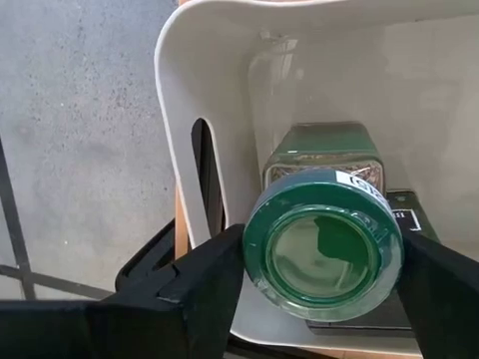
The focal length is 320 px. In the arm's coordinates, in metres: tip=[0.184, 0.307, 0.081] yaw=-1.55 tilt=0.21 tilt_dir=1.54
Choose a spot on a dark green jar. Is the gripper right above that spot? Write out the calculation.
Dark green jar: at (323, 254)
Going straight down, the gripper lands at: (316, 238)
Error right in the image ~ 0.004 m
Error up in the image ~ 0.006 m, after correcting for the viewing angle (in raw pixels, the point is below the landing spot)
Image right, in the arm's axes = (cos(yaw), sin(yaw)) = (cos(-1.55), sin(-1.55)) = (0.021, -1.000)
Image up, in the arm's axes = (-sin(yaw), cos(yaw)) = (1.000, 0.021)
Move = error right * image right + error up * image up = 0.004 * (0.021, -1.000) + 0.006 * (1.000, 0.021) = (0.006, -0.004) m
New position = tip + move = (0.184, 0.307) + (0.006, -0.004) = (0.190, 0.303) m
Distance to move = sqrt(0.006**2 + (-0.004)**2) = 0.007 m
Lined up (within 0.02 m)? 0.007 < 0.02, so yes
